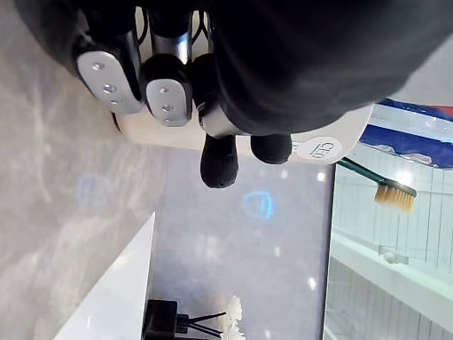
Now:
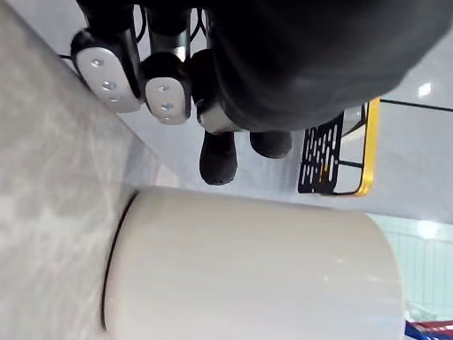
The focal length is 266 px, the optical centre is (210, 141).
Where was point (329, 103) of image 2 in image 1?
on the gripper
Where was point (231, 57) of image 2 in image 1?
on the gripper
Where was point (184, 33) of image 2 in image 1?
on the gripper
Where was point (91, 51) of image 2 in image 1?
on the gripper
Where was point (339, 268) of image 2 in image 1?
hidden
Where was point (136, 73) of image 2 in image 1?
on the gripper
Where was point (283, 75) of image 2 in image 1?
on the gripper
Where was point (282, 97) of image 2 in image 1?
on the gripper
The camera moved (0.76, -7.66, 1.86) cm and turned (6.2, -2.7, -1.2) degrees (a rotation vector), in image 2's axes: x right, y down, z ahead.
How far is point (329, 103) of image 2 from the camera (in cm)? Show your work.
Match in image 1: it moves with the camera, so can't triangulate
Depth ≈ 6.7 cm
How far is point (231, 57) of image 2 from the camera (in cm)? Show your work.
Match in image 1: it moves with the camera, so can't triangulate
Depth ≈ 6.1 cm
